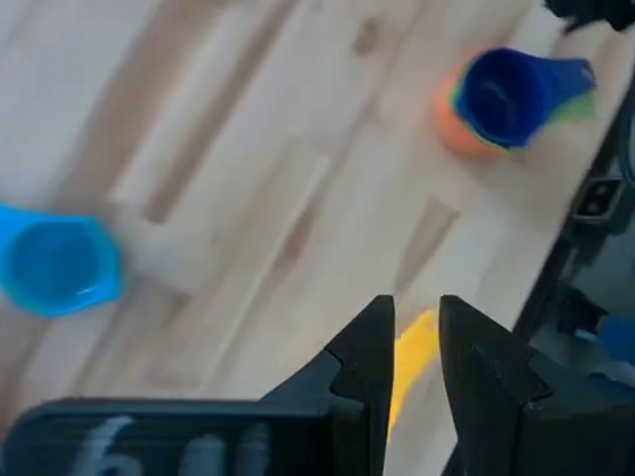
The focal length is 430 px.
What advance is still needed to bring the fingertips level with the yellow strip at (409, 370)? about 7.6in
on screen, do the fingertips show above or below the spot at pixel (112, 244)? below
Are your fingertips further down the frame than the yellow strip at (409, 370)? no
